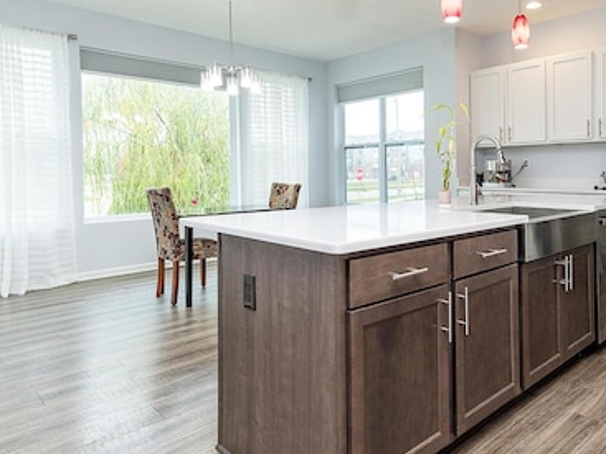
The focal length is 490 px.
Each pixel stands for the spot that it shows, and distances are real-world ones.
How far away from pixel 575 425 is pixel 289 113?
17.9ft

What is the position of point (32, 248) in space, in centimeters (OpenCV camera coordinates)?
(-241, 18, 502)

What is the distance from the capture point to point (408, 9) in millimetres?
4658

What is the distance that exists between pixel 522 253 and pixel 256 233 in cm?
113

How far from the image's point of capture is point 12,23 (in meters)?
4.82

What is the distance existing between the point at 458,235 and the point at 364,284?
0.47m

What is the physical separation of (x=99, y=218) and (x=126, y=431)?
369 centimetres

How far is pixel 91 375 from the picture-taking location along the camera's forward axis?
2.87 meters

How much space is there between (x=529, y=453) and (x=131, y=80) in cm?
531

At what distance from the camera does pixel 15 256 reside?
4.94m

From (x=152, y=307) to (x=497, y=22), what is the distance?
14.4 ft

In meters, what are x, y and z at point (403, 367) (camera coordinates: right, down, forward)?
(0.33, 0.44, 1.53)

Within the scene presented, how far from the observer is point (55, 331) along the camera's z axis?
146 inches

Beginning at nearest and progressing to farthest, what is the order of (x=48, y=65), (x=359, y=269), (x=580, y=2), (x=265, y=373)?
(x=359, y=269) → (x=265, y=373) → (x=580, y=2) → (x=48, y=65)

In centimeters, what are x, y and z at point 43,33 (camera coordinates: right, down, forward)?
(-234, -181, 496)

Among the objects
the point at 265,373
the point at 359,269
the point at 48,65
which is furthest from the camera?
the point at 48,65

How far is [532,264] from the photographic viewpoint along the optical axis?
2017 mm

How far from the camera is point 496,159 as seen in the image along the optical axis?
5377 mm

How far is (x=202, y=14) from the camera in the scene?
16.8 feet

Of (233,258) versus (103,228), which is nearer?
(233,258)

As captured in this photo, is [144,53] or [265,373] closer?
[265,373]

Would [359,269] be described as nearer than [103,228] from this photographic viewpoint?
Yes

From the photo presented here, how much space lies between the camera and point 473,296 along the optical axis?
1734 millimetres
